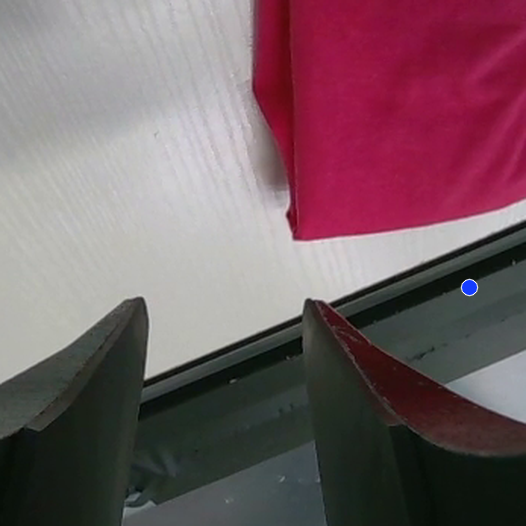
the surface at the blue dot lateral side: right
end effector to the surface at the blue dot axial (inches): 5
